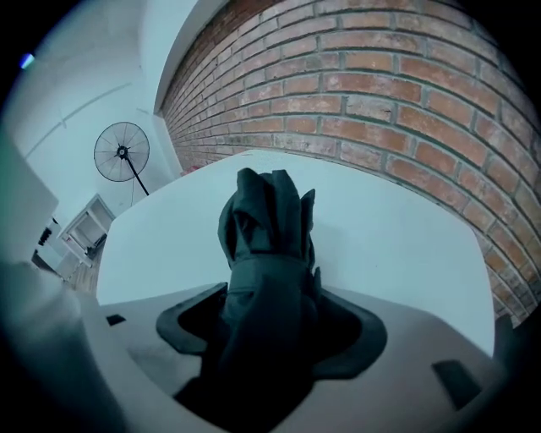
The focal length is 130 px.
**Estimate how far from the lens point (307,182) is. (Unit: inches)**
10.5 in

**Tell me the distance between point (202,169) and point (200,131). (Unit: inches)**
25.7 in

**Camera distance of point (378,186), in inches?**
9.3 in

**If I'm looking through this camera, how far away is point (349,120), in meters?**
0.235 m

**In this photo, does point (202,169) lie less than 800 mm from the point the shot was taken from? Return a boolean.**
True

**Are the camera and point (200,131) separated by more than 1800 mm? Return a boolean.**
False

